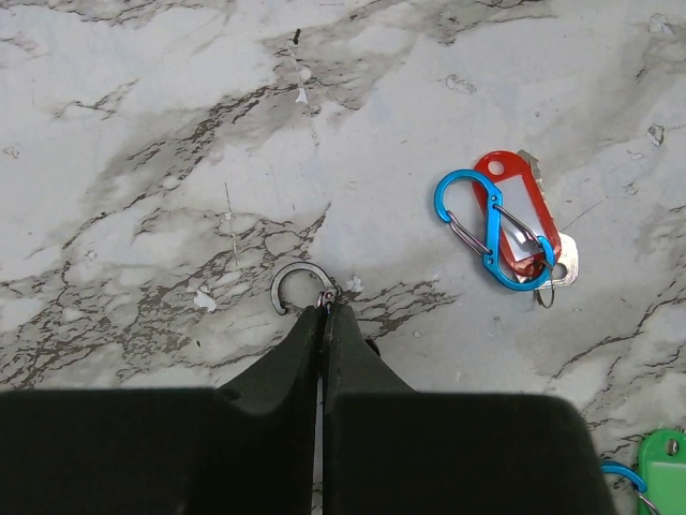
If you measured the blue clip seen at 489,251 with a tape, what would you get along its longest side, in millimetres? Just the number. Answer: 51
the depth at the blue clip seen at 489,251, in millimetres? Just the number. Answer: 149
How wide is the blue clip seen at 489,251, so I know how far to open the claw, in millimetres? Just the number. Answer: 19
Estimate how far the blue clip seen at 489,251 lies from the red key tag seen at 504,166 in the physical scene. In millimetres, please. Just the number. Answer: 34
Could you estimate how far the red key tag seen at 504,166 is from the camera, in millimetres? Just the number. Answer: 157
